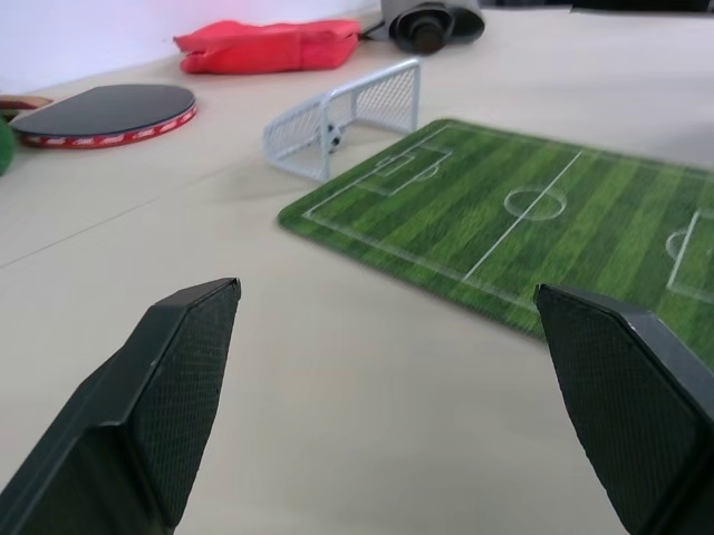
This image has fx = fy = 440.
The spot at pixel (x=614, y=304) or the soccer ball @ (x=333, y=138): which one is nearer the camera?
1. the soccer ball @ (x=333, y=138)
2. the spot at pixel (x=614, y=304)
2. the spot at pixel (x=614, y=304)
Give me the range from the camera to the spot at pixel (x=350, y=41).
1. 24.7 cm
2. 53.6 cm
2. 53.6 cm
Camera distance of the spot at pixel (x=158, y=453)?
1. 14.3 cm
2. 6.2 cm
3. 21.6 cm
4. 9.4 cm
2. 6.2 cm
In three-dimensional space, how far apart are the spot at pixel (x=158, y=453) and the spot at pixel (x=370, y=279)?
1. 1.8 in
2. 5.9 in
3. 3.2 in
2. 5.9 in
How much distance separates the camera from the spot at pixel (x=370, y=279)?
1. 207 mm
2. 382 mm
1. 207 mm
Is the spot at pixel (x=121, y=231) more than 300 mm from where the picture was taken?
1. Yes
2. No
2. No
